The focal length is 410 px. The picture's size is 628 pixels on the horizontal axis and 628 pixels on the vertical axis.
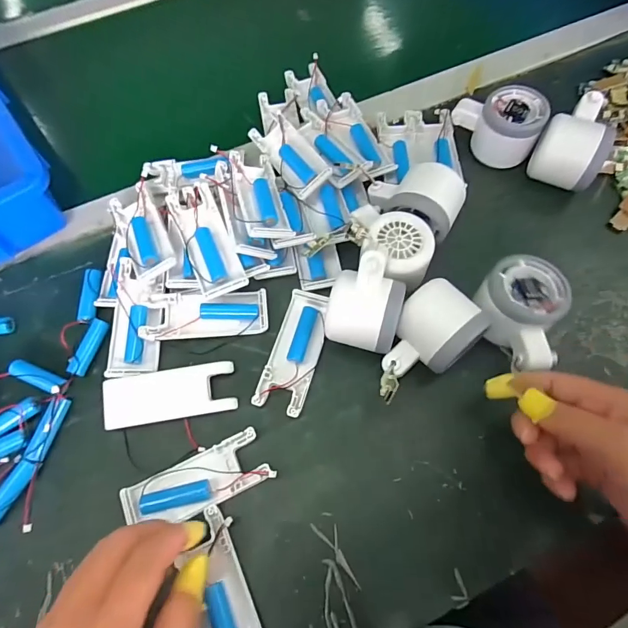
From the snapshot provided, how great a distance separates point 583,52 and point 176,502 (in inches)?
24.94

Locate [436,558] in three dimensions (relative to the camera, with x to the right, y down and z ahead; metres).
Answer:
(0.085, 0.170, 0.286)

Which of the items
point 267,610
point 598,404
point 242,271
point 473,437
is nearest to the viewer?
point 598,404

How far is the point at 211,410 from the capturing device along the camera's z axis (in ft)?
1.080

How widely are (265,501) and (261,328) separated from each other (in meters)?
0.136

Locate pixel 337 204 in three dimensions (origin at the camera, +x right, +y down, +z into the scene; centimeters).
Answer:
(2.2, -10.2, 38.4)

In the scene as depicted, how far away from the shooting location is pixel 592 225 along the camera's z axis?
392 mm

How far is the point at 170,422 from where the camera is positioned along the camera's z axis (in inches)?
12.98

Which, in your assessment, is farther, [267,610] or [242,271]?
[242,271]

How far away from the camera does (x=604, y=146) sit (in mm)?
356

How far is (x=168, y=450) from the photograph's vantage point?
0.323 meters

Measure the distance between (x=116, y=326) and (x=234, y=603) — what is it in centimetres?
23.0

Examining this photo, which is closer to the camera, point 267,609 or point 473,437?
point 267,609

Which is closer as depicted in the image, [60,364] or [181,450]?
[181,450]

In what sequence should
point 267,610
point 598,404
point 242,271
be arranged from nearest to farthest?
point 598,404 → point 267,610 → point 242,271

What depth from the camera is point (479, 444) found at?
1.041 feet

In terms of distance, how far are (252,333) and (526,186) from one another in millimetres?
306

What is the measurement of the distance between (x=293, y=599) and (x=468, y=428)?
0.175 m

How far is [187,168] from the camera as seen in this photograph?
0.408 meters

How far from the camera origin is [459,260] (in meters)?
0.402

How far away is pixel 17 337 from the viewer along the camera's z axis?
0.371 m

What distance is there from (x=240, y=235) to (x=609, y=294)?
327 millimetres

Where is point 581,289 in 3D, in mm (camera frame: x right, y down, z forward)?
(234, -22, 361)
